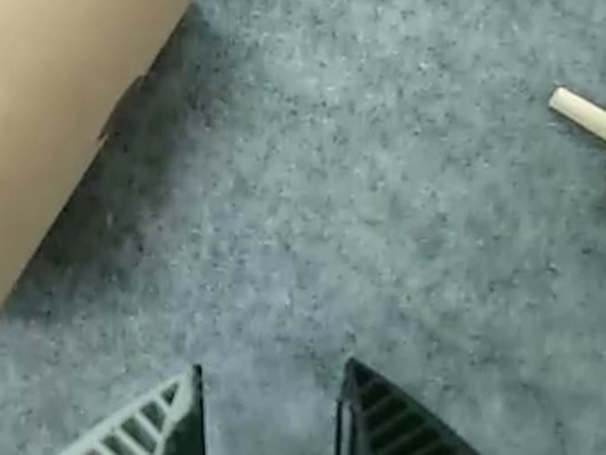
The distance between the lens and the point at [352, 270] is 165mm.
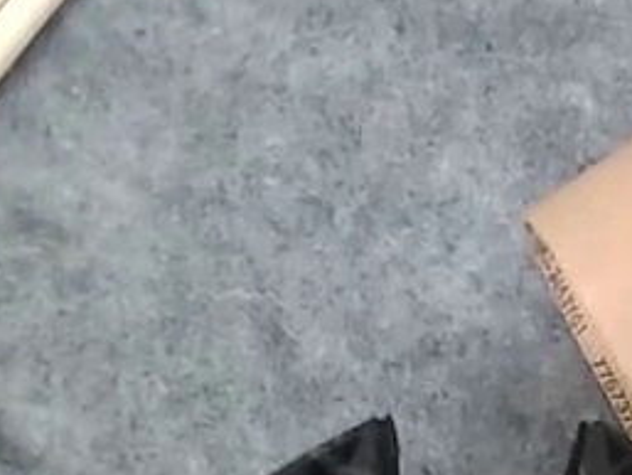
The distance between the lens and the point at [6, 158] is 171mm.
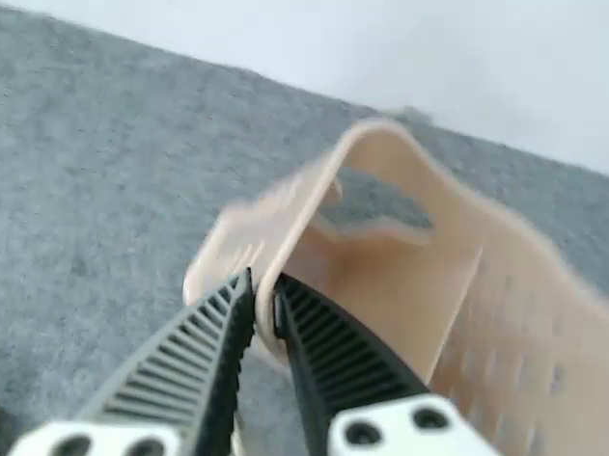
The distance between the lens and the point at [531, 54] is 326mm.
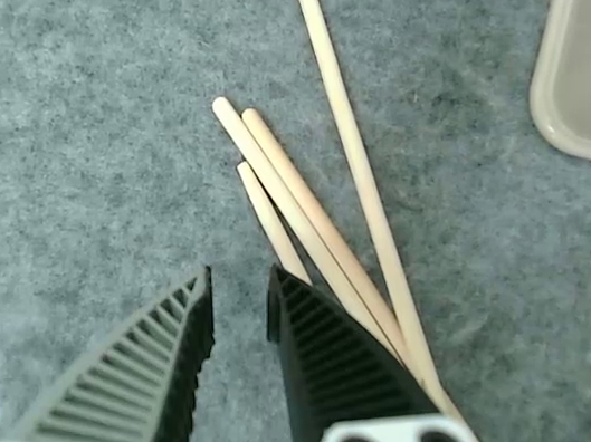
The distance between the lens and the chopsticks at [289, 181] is 158mm.
